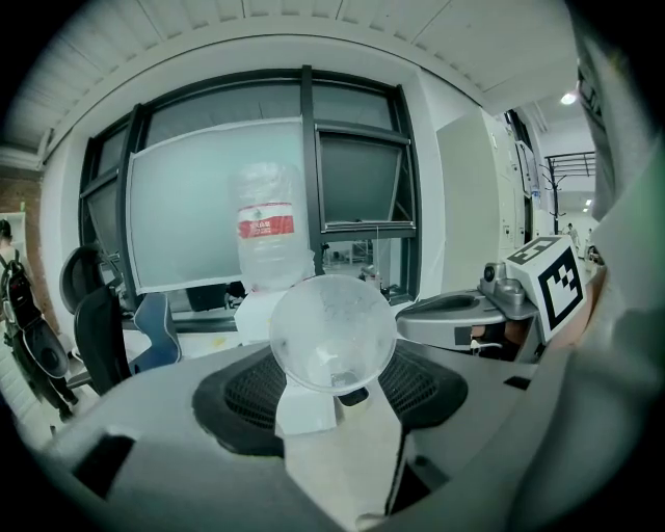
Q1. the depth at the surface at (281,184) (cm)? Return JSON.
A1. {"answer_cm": 45.4}

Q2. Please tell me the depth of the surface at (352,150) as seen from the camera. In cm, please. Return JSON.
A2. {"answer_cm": 116.2}

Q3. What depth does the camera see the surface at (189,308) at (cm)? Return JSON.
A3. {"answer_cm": 125.0}

